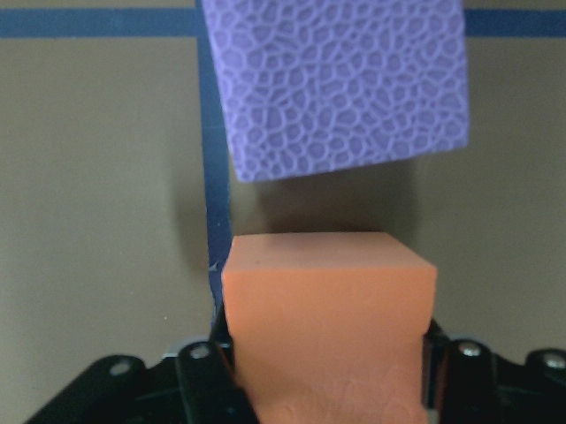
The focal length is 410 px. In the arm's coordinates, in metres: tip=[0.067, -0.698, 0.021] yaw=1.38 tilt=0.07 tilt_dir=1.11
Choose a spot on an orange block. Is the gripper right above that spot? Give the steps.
Orange block: pixel (329, 309)
Where the gripper would land: (320, 310)
Error right in the image: about -0.002 m
Error up in the image: about 0.019 m
Image right, in the arm's axes = (cos(yaw), sin(yaw)) = (cos(1.38), sin(1.38)) = (0.190, 0.982)
Image up, in the arm's axes = (-sin(yaw), cos(yaw)) = (-0.982, 0.190)
Move = error right * image right + error up * image up = -0.002 * (0.190, 0.982) + 0.019 * (-0.982, 0.190) = (-0.019, 0.002) m
New position = tip + move = (0.067, -0.698) + (-0.019, 0.002) = (0.048, -0.696) m
Length of the move = sqrt((-0.019)^2 + 0.002^2) = 0.019 m
Lined up (within 0.02 m)? 0.019 < 0.02, so yes
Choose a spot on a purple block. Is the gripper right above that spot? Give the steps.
Purple block: pixel (332, 86)
Where the gripper would land: (320, 310)
Error right in the image: about -0.002 m
Error up in the image: about 0.080 m
Image right, in the arm's axes = (cos(yaw), sin(yaw)) = (cos(1.38), sin(1.38)) = (0.190, 0.982)
Image up, in the arm's axes = (-sin(yaw), cos(yaw)) = (-0.982, 0.190)
Move = error right * image right + error up * image up = -0.002 * (0.190, 0.982) + 0.080 * (-0.982, 0.190) = (-0.079, 0.013) m
New position = tip + move = (0.067, -0.698) + (-0.079, 0.013) = (-0.012, -0.685) m
Length of the move = sqrt((-0.079)^2 + 0.013^2) = 0.080 m
Lined up (within 0.02 m)? 0.080 >= 0.02, so no
